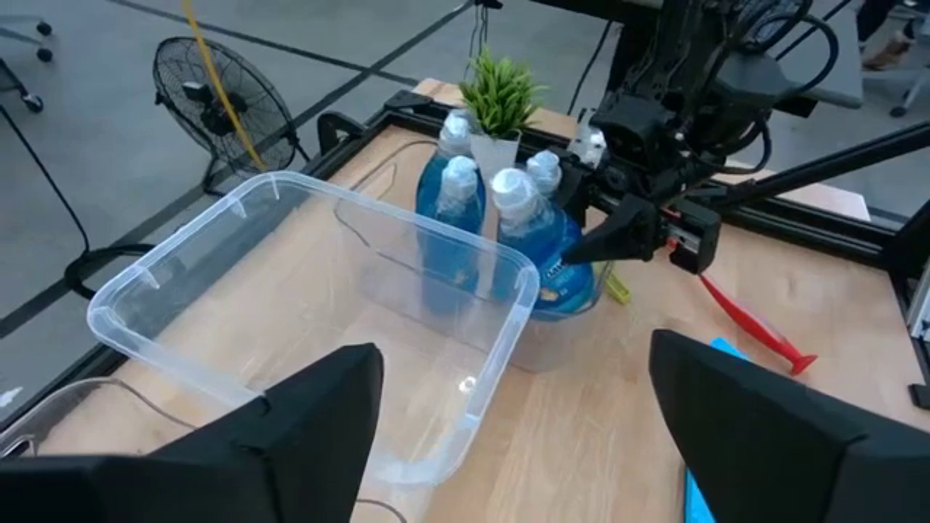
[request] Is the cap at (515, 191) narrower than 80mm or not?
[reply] Yes
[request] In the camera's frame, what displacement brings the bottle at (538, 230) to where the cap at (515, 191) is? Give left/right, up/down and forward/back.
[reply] Left 22mm / up 29mm / back 26mm
